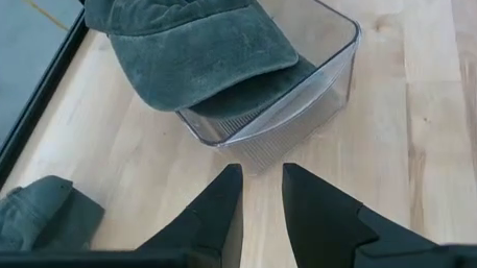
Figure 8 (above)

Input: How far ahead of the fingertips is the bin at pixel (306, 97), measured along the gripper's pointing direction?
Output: 159 mm
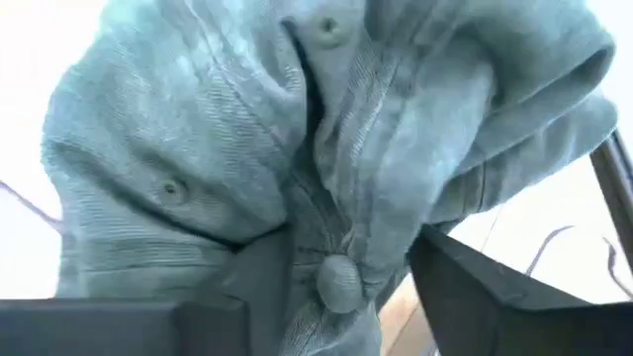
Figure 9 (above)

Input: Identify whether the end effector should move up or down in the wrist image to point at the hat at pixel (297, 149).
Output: up
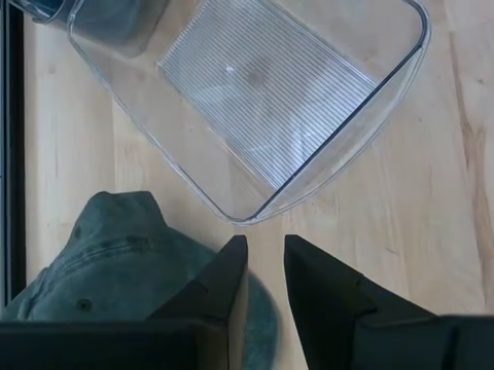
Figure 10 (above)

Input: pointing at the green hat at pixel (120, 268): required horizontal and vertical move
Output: 88 mm left, then 78 mm down
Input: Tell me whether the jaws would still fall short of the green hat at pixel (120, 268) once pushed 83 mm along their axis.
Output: yes
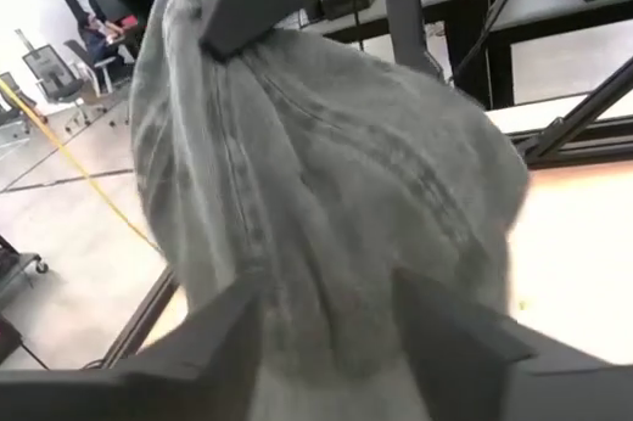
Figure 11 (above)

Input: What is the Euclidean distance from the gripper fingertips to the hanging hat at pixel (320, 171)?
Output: 31 mm
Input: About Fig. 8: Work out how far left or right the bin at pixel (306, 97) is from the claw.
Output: 52 mm right
